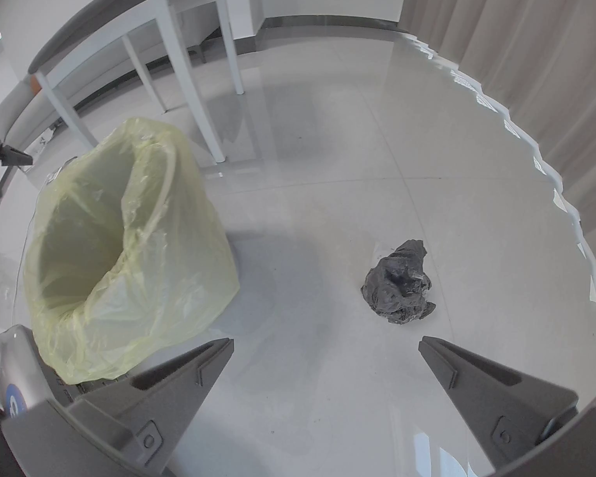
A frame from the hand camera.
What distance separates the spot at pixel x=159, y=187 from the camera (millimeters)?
153 mm
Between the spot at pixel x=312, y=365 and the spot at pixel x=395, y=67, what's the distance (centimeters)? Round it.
121 cm
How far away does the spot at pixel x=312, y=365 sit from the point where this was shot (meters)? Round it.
0.29 m
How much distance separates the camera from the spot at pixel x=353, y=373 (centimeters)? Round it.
28 cm
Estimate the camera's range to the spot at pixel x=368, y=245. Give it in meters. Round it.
0.36 m
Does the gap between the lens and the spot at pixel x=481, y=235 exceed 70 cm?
No
